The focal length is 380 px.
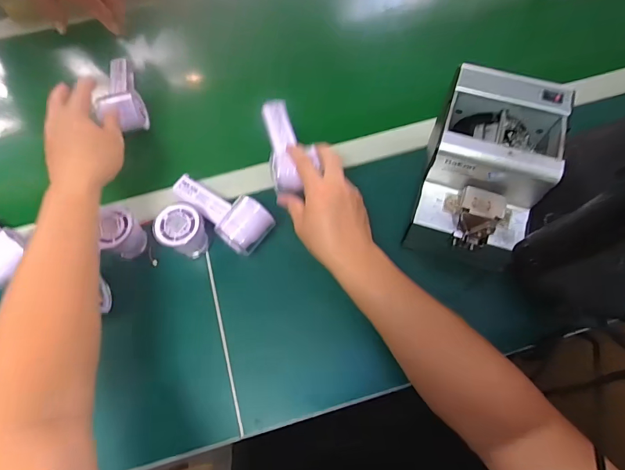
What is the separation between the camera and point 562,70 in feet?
3.325

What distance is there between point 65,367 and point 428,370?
0.344 m

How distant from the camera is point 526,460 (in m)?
0.330

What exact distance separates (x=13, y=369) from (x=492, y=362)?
0.424 m

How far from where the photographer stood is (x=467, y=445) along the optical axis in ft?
1.276

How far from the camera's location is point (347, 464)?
1.729ft

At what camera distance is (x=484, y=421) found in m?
0.375

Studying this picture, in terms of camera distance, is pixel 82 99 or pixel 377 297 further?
pixel 82 99

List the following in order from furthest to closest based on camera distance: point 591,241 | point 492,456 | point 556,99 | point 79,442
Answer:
1. point 556,99
2. point 492,456
3. point 79,442
4. point 591,241

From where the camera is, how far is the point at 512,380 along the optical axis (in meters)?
0.366

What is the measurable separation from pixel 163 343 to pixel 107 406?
0.093 meters

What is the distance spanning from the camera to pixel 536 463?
1.047 ft

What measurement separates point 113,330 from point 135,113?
30.6 centimetres

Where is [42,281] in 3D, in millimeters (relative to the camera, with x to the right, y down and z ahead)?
(-245, 43, 350)

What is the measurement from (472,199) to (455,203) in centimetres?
2.1

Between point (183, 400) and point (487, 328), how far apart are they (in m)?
0.393

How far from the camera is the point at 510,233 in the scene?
0.424 m

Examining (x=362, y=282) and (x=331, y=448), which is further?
(x=331, y=448)

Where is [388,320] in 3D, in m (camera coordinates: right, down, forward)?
(0.082, 0.092, 0.413)

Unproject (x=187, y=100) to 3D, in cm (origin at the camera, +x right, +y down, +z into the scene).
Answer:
(-21.2, -22.8, 65.4)

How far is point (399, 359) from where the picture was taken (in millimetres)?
414

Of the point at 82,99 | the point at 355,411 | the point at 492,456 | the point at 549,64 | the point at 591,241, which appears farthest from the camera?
the point at 549,64

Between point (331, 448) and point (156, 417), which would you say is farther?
point (331, 448)
